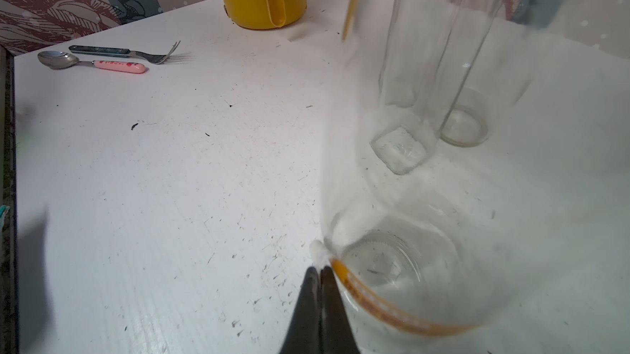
> Left/right offset of the fork seen at (155, 59) with respect to the end effector in cm?
26.3 cm left or so.
> wrist cam: the fork seen at (155, 59) above or below the jaws' center line, how far
I need it in cm.
Around 2.7 cm up, I think.
